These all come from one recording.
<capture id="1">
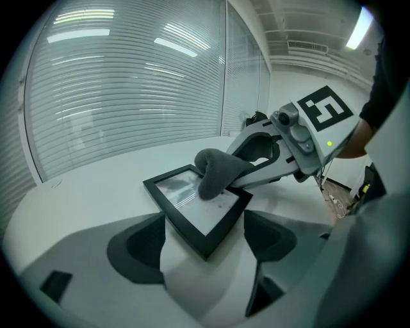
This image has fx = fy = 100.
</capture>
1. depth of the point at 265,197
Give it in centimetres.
Roughly 16.2 centimeters from the viewpoint.
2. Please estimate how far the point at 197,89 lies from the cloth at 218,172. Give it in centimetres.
Somewhere around 57.9 centimeters.
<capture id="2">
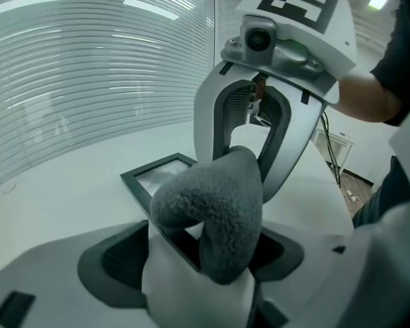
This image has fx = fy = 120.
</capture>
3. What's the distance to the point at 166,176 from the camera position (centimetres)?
About 16.1 centimeters.
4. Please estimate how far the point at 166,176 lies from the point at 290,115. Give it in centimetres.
It's about 16.2 centimeters.
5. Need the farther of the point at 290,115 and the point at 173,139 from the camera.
The point at 173,139 is more distant.
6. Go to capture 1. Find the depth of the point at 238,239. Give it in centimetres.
Maybe 9.4 centimeters.
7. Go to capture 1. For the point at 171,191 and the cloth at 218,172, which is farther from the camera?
Probably the point at 171,191.
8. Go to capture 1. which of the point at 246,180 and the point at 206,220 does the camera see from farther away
The point at 246,180, it's more distant.
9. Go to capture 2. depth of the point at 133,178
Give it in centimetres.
The depth is 14.4 centimeters.
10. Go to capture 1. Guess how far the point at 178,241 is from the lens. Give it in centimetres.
The camera is 9.1 centimeters from the point at 178,241.
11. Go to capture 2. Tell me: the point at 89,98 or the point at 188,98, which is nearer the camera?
That would be the point at 89,98.
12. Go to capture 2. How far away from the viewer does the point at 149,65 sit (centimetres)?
Looks like 33.9 centimeters.
